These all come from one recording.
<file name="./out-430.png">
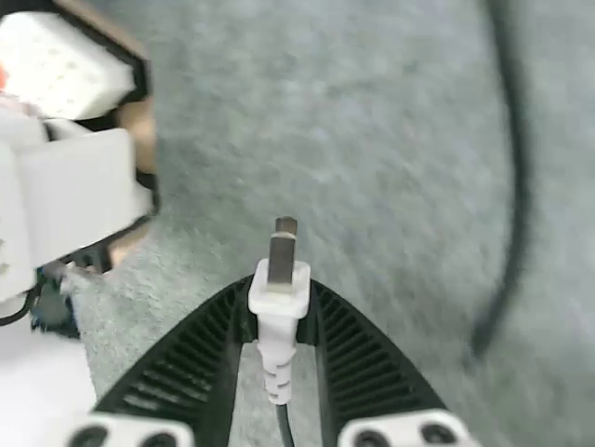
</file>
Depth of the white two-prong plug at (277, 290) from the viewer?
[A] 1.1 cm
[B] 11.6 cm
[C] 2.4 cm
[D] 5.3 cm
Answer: B
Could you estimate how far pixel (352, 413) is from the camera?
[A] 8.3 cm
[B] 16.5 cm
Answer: A
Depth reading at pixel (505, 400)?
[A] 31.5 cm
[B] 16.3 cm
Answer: B
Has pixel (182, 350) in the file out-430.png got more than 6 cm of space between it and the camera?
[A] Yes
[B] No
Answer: A
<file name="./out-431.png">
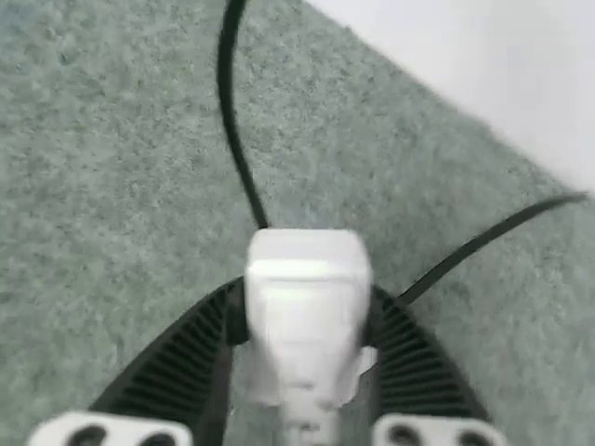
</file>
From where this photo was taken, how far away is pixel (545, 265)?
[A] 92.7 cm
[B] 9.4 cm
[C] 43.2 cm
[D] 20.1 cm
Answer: D
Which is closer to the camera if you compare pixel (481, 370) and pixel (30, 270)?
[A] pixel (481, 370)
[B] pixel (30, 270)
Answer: B
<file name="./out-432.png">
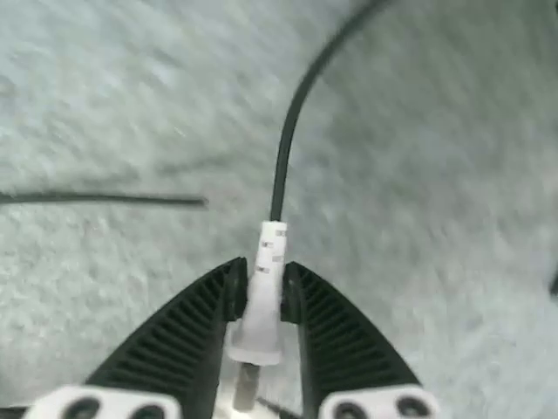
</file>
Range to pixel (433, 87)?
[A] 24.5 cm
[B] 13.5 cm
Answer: B
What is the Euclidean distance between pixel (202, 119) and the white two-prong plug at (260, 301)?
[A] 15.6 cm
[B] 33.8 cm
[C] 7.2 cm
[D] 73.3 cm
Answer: C
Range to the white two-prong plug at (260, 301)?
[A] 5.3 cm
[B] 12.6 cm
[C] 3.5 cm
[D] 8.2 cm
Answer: B
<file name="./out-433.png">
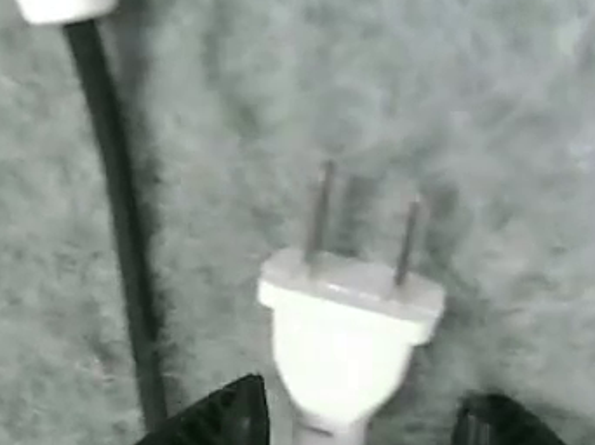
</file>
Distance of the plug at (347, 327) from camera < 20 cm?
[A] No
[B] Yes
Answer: B
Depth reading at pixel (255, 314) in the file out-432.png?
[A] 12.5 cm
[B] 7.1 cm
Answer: A
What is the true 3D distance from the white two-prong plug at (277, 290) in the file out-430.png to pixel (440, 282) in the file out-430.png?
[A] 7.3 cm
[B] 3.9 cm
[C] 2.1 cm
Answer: A
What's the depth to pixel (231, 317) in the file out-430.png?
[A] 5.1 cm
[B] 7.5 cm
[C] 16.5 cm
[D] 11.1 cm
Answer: D
